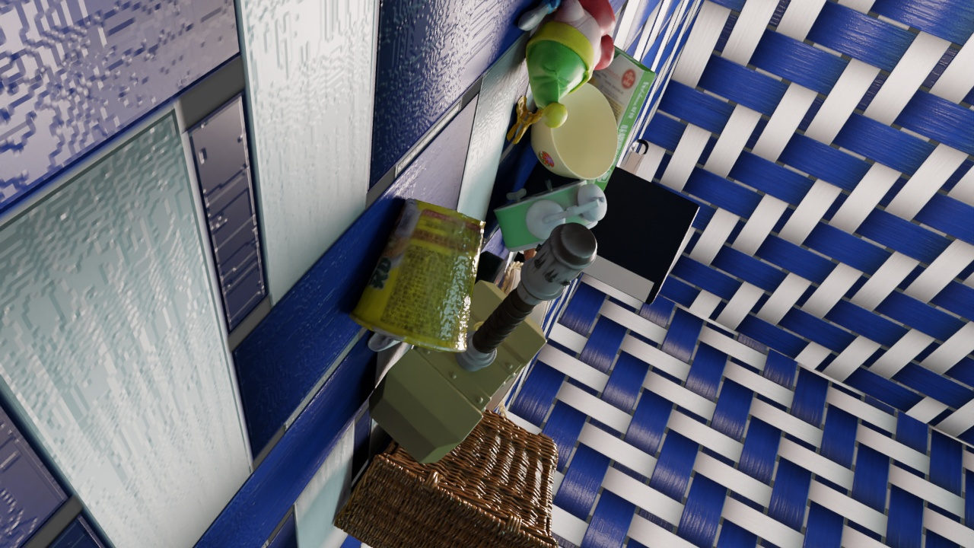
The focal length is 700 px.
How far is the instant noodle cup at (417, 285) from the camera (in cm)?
56.7
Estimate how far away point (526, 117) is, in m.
0.758
